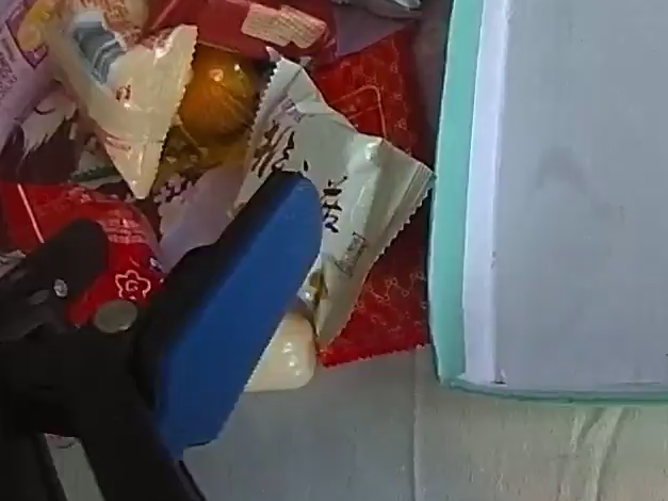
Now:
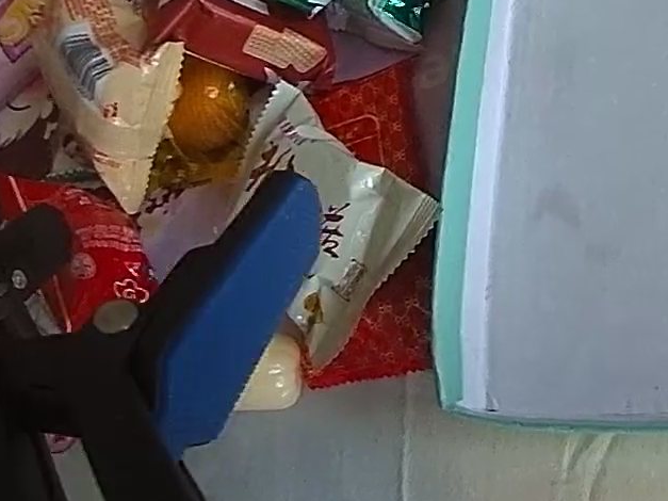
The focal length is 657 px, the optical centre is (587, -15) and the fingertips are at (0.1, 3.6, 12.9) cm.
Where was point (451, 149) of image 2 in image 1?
[443, 115]
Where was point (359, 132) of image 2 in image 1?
[361, 104]
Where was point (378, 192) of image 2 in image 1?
[376, 162]
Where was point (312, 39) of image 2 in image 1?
[312, 14]
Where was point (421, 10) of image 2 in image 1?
out of view
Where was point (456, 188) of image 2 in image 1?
[451, 155]
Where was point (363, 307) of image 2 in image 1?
[364, 282]
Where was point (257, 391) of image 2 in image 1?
[270, 373]
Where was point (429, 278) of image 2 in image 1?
[427, 251]
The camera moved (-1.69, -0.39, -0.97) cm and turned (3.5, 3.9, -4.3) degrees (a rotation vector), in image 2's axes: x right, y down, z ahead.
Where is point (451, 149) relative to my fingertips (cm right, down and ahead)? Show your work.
In image 1: (443, 115)
Lens distortion: small
Without the rotation = (443, 115) rotated by (-3.5, -3.9, 4.3) degrees = (382, 147)
Parallax in x = 382 - 451 = -69 px
Pixels from centre = 382 - 587 = -205 px
Depth = (focal length · move right - pixels from centre · move ahead) / parallax = (657 · (-1.69) - (-205) · (-0.97)) / (-69) = (-1110.33 - 198.85) / (-69) = -1309.18 / (-69) = 19.0 cm
Right of the camera ≈ -4.1 cm
Down from the camera ≈ 4.9 cm
Offset = (right, down, depth) - fingertips = (-4.1, 4.9, 19.0) - (0.1, 3.6, 12.9) = (-4.2, 1.3, 6.1) cm
Would closing now pinch that exact spot? no
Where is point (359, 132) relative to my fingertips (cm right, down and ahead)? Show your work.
In image 1: (361, 104)
Lens distortion: large, but it has little effect on this depth
Without the rotation = (361, 104) rotated by (-3.5, -3.9, 4.3) degrees = (296, 130)
Parallax in x = 296 - 359 = -63 px
Pixels from centre = 296 - 587 = -291 px
Depth = (focal length · move right - pixels from centre · move ahead) / parallax = (657 · (-1.69) - (-291) · (-0.97)) / (-63) = (-1110.33 - 282.27) / (-63) = -1392.6 / (-63) = 22.1 cm
Right of the camera ≈ -8.1 cm
Down from the camera ≈ 5.3 cm
Offset = (right, down, depth) - fingertips = (-8.1, 5.3, 22.1) - (0.1, 3.6, 12.9) = (-8.2, 1.7, 9.2) cm
Would closing now pinch that exact spot? no
